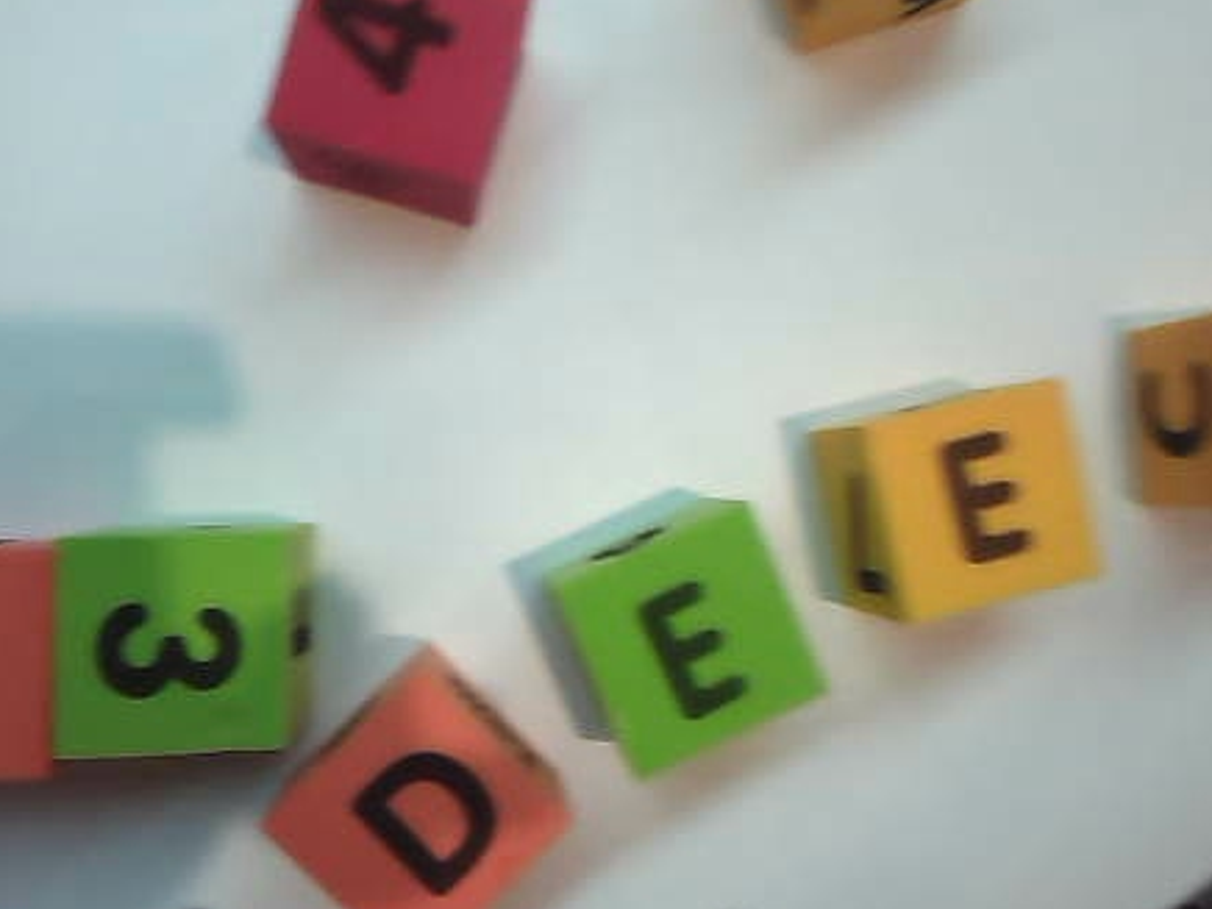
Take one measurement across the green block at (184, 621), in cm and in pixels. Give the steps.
Actual span ≈ 5.0 cm
Endpoints: (184, 529), (184, 751)
Apparent span = 751 − 529 = 222 px
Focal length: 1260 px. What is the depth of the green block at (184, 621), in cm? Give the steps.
Depth = focal length × actual span ÷ apparent span = 1260 × 5.0 ÷ 222 = 28.4 cm
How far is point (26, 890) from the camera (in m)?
0.327
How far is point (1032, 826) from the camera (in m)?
0.355
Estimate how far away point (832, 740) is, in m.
0.349
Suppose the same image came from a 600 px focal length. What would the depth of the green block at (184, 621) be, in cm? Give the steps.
Depth = focal length × actual span ÷ apparent span = 600 × 5.0 ÷ 222 = 13.5 cm
